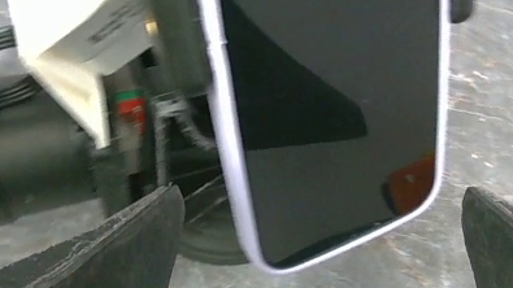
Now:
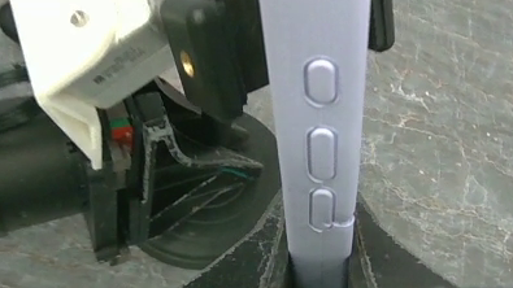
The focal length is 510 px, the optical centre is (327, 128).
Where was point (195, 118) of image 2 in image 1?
hidden
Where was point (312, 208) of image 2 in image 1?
moved
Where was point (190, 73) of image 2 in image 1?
moved
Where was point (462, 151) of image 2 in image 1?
out of view
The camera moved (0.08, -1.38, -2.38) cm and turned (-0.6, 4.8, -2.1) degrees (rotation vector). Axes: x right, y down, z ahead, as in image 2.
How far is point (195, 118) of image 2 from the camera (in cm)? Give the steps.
Match in image 1: hidden, so can't triangulate
Depth ≈ 26.8 cm
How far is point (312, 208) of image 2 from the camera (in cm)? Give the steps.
Match in image 1: it moved, so can't triangulate
Depth ≈ 9.0 cm
